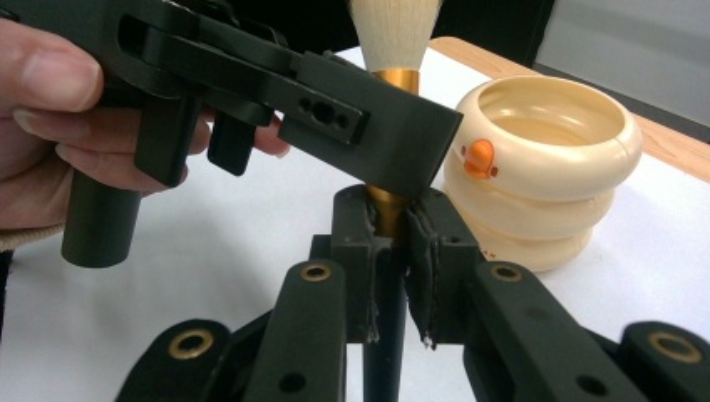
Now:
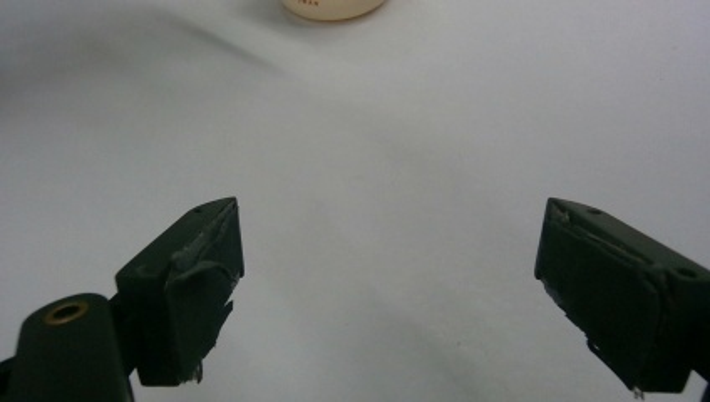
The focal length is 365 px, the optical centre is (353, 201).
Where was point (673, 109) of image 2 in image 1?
out of view
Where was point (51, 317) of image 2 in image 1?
on the gripper
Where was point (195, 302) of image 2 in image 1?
on the gripper
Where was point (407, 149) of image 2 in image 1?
out of view
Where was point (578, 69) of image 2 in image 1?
out of view
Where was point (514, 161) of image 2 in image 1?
out of view
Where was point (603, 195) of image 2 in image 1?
out of view
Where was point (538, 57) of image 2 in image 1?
out of view
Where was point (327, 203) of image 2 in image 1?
out of view
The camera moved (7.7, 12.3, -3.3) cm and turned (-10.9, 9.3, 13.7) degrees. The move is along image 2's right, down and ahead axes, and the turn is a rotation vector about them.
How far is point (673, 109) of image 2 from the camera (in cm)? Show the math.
Match in image 1: out of view, so can't triangulate
Estimated depth ≈ 21.5 cm
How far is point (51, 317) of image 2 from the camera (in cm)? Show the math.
Match in image 1: it moves with the camera, so can't triangulate
Estimated depth ≈ 6.2 cm
